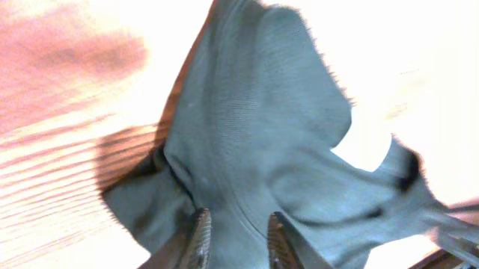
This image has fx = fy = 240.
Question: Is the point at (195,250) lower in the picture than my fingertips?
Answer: yes

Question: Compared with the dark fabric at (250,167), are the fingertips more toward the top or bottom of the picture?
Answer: bottom

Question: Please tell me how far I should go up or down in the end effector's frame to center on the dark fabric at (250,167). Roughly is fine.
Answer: 1 inch down

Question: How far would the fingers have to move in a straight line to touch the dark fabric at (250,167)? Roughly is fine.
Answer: approximately 3 inches

